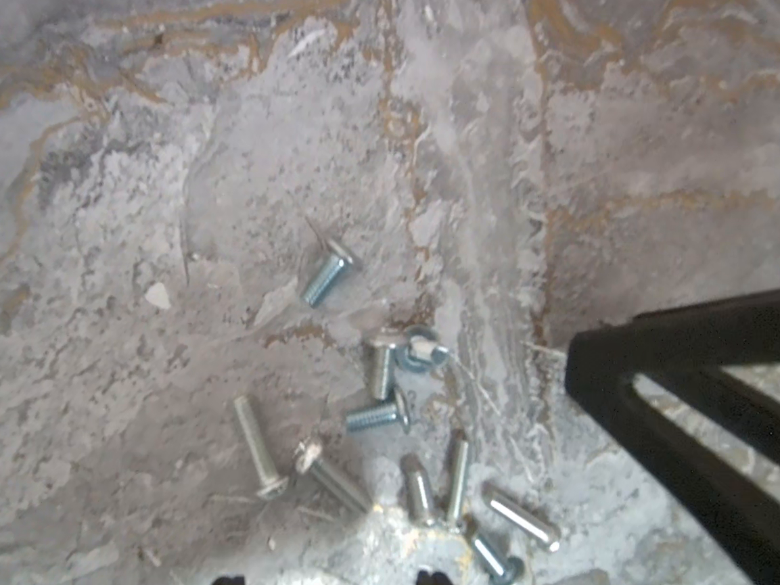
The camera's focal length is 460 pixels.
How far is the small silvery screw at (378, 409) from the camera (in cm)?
11.3
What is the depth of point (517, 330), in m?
0.118
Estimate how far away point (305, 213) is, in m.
0.106
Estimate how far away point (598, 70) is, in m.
0.116
